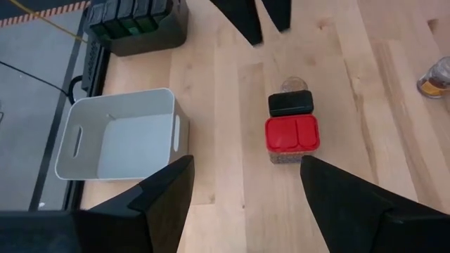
<question>Give the horizontal direction the white bin at x=127, y=129 has to move in to be centred in the image.</question>
<answer>right</answer>
<question>Tell me if the white bin at x=127, y=129 is up or down from the small jar at x=433, y=83 in this photo.</question>
<answer>down</answer>
<question>Look at the small jar at x=433, y=83: is the white bin at x=127, y=129 to its left or its right in the photo?</question>
<answer>left</answer>
<question>Destination is the red lid at x=291, y=130. Moving the white bin at x=127, y=129 there: closer to the camera or farther from the camera?</question>
<answer>closer</answer>
<question>In the wrist camera image, does the white bin at x=127, y=129 need to be moved right or left to be at the red lid at x=291, y=130?</question>
<answer>right</answer>
<question>In the image, should the red lid at x=291, y=130 move up or down to reach the small jar at x=433, y=83?</question>
<answer>up</answer>
